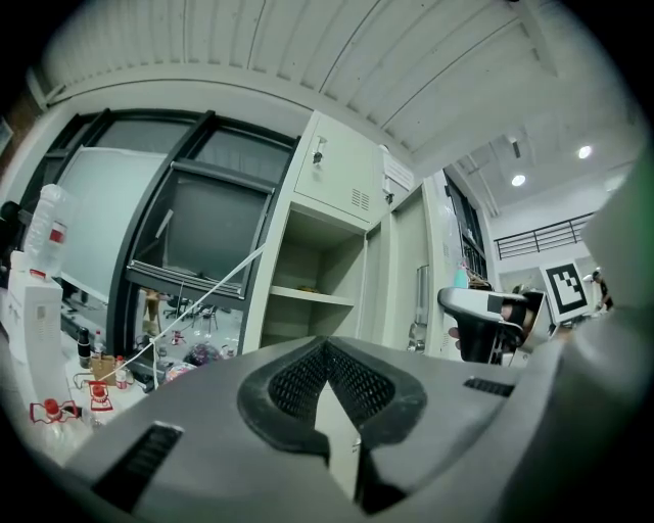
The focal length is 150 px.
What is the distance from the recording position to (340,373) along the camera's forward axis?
0.09 m

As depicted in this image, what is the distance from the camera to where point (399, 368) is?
0.06 metres

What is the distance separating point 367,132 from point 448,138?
835mm

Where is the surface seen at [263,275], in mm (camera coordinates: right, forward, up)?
(-133, 309, -30)

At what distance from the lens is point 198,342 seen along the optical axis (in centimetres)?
87.5

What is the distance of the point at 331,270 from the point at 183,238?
1.05 m

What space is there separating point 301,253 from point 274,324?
14.64 inches

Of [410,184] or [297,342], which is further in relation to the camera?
[410,184]

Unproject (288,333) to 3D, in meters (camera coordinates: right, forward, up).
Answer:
(-0.183, 0.695, -0.351)

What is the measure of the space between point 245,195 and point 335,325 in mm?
1079

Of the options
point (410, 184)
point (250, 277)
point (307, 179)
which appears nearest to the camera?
point (307, 179)

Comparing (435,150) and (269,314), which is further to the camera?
(435,150)

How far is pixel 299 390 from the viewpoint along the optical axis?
0.240 ft

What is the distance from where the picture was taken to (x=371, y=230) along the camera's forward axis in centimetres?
44.6

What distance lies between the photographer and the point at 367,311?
0.39m

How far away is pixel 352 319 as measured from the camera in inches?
17.40

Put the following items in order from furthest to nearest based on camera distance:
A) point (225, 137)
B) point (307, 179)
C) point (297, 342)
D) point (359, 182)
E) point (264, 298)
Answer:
1. point (225, 137)
2. point (359, 182)
3. point (307, 179)
4. point (264, 298)
5. point (297, 342)

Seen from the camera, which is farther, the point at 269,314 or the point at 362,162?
the point at 269,314

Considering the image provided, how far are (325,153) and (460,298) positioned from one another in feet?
1.72

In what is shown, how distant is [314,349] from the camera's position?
0.09 meters

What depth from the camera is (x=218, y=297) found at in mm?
813

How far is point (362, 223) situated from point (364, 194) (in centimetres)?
11.3

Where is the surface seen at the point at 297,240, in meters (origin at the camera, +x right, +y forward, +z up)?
(-0.129, 0.686, 0.093)
